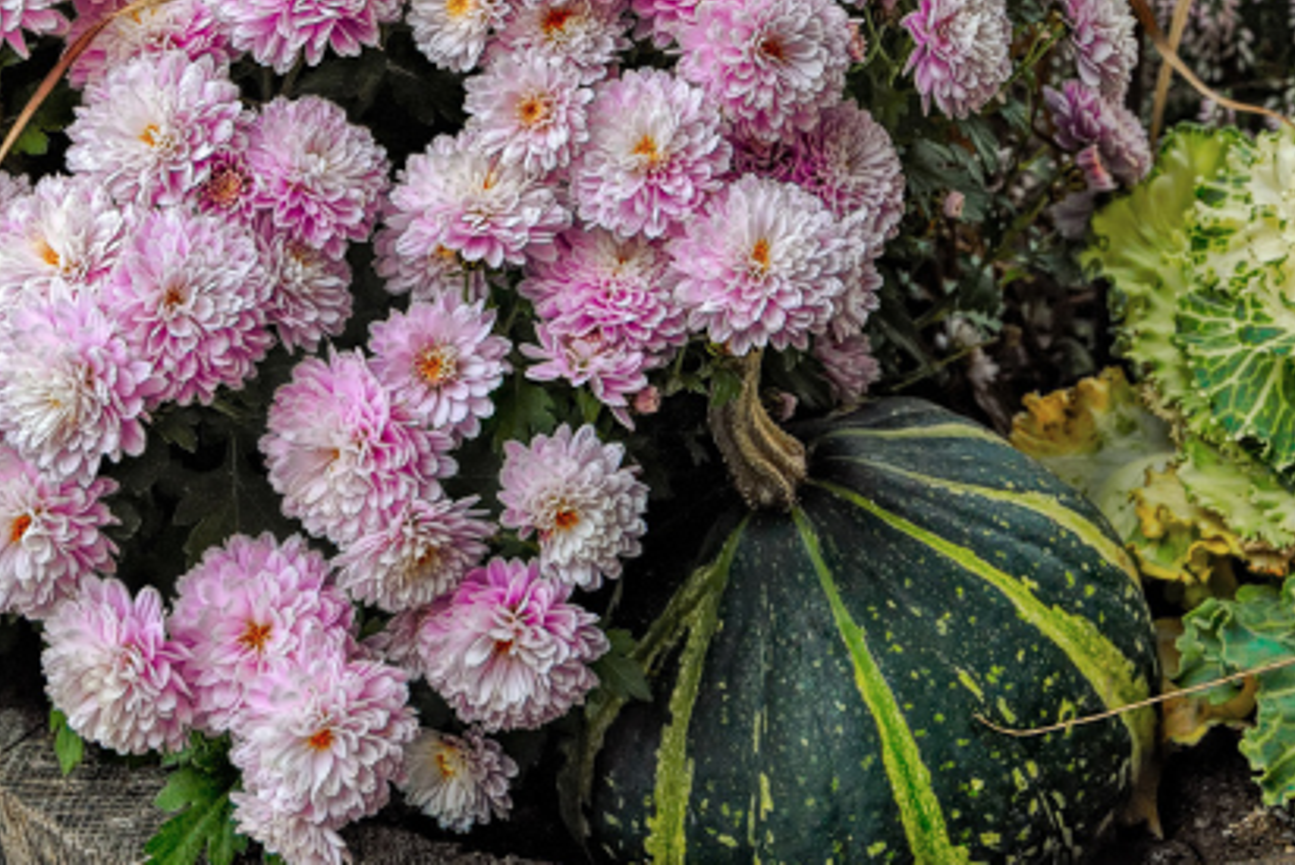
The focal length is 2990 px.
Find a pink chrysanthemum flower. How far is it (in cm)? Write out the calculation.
Location: (510, 646)
Edges: (419, 633), (601, 655)
Size in pixels = sqrt((601 - 419)^2 + (655 - 633)^2) = 183 px
True size ≈ 4.4 cm
Depth = focal length * true size / size in pixels = 2990 * 4.4 / 183 = 71.9 cm
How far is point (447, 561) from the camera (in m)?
0.71
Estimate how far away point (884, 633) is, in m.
0.76
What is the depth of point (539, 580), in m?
0.71
